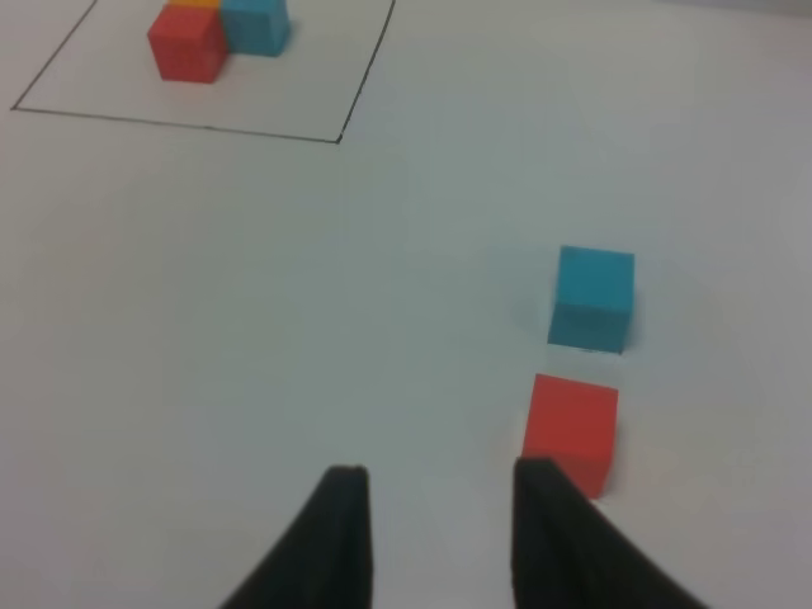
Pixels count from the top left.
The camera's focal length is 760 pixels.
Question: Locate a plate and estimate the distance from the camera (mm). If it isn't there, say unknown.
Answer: unknown

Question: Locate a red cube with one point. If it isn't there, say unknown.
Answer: (571, 430)

